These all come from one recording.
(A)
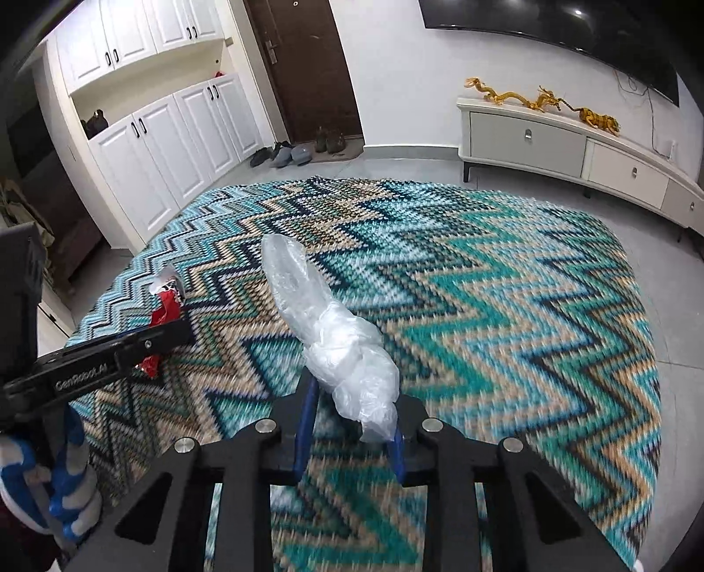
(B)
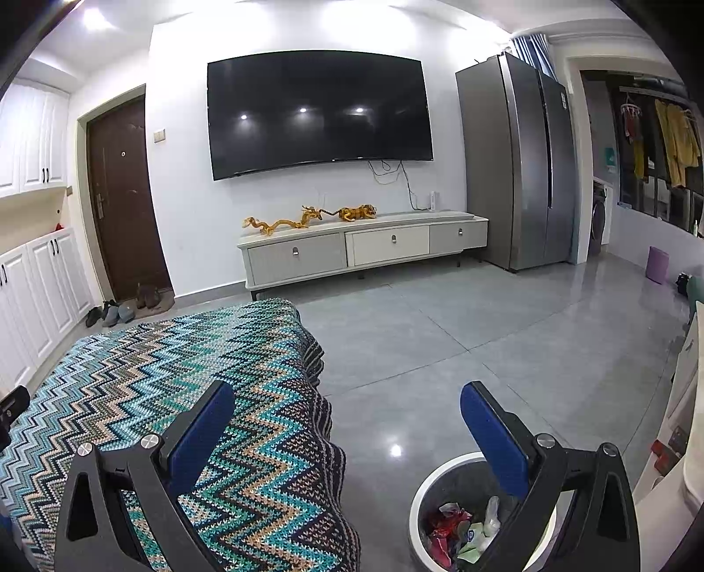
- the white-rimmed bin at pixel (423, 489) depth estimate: 344mm
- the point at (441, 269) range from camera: 1941mm
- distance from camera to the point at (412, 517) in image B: 300mm
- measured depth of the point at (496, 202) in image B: 1751mm
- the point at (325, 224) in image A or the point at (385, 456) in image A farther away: the point at (325, 224) in image A
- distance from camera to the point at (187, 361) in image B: 353mm
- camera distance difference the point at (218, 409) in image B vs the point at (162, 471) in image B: 40mm
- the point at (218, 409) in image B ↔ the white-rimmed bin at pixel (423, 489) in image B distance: 388mm
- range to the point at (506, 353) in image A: 122mm
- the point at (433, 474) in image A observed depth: 63mm
